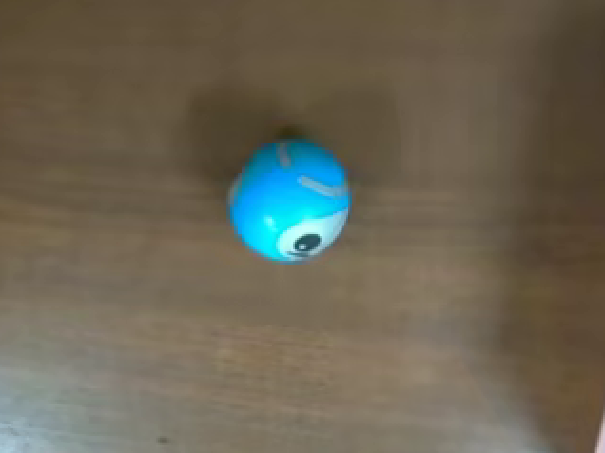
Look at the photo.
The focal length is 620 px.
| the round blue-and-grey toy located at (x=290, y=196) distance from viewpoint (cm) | 28.6 |
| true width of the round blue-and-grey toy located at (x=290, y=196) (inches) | 2.2 |
